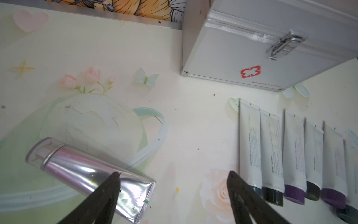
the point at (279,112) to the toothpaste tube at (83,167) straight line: 15.1 in
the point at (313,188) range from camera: 8.7 in
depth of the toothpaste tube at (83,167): 6.4 in
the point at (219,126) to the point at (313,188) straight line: 7.4 in
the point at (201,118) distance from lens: 9.5 in
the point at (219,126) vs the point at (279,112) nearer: the point at (219,126)
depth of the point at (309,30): 6.3 in
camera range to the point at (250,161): 8.5 in
